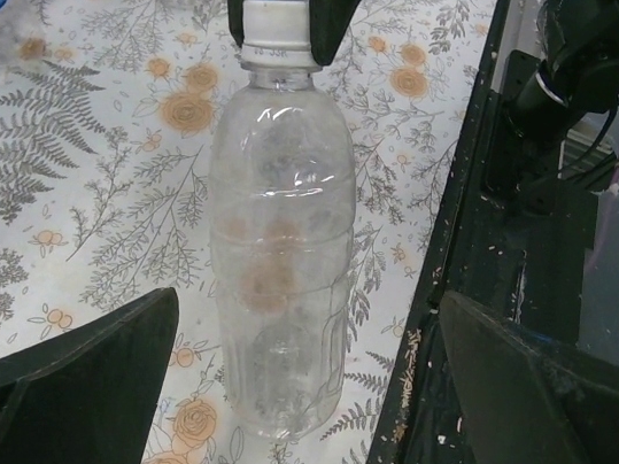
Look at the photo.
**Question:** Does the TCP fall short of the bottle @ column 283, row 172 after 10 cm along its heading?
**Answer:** no

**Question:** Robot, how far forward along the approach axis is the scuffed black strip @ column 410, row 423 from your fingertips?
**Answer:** roughly 2.7 cm

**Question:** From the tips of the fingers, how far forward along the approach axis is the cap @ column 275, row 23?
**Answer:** roughly 8.1 cm

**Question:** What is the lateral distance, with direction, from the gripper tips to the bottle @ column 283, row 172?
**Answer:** left 1.1 cm

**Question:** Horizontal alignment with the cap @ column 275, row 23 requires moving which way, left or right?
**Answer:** left

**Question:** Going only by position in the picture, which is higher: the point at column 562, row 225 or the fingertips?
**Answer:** the point at column 562, row 225

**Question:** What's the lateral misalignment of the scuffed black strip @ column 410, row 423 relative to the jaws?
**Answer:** right 7.1 cm

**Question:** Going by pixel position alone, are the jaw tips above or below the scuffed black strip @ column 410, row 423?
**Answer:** above

